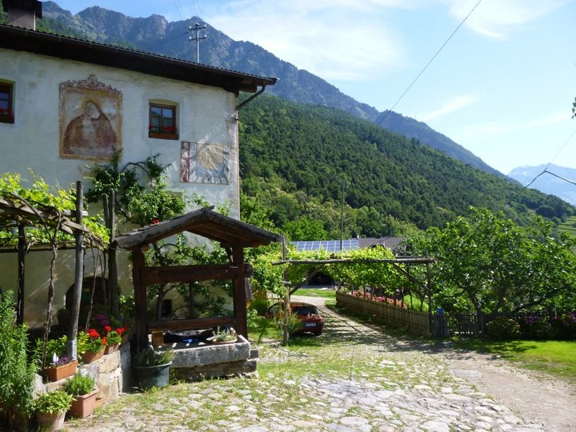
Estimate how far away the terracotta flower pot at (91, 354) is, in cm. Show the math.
Endpoints: (81, 359), (105, 350)
Real size ≈ 35.0 cm
Size in the image = √((105 − 81)² + (359 − 350)²) = 26 px
Focal length ≈ 500 px
Distance from the camera = focal length × real size / size in the image = 500 × 35.0 / 26 = 673.1 cm
